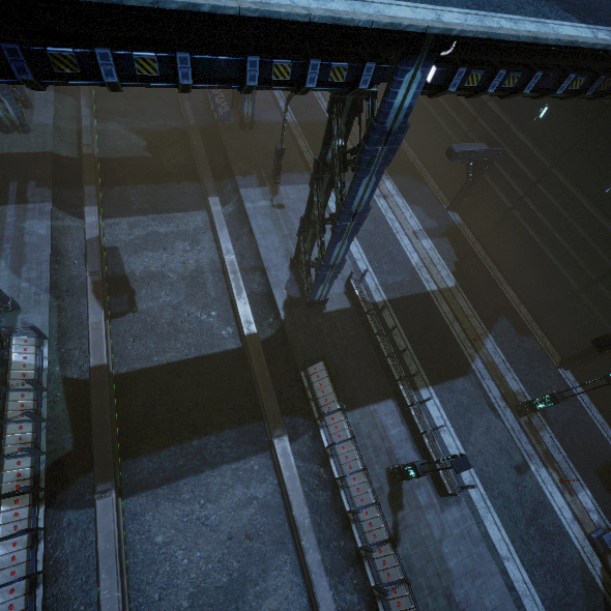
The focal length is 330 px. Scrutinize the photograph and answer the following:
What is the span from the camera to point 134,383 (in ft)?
48.0

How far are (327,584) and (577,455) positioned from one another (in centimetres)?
1313

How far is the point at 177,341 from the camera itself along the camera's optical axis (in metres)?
16.0

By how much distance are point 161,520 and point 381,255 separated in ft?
55.5

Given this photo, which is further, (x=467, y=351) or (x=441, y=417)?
(x=467, y=351)

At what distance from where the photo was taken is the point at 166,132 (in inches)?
941

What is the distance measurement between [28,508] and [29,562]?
1.54m

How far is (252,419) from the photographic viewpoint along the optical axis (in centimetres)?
1480

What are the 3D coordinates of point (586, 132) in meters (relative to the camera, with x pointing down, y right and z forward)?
(-8.26, 13.41, 16.09)

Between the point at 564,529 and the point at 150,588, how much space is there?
16495mm

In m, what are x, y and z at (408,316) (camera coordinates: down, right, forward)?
(0.60, 5.62, 18.11)

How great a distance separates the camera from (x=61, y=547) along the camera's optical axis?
35.9ft

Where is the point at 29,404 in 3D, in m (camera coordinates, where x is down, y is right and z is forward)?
(3.68, -10.26, 12.16)

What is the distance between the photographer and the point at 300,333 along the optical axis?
16287mm

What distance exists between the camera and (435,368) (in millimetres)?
16738

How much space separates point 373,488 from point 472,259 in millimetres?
15768

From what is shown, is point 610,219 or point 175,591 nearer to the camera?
point 175,591

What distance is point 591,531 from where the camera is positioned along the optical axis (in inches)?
552

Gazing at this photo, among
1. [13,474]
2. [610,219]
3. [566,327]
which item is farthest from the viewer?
[566,327]

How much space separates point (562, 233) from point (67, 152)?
28828mm

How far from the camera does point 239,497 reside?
43.2ft

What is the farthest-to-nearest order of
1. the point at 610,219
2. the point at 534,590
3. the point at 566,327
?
the point at 566,327, the point at 610,219, the point at 534,590

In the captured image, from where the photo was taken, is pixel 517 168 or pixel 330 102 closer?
pixel 330 102
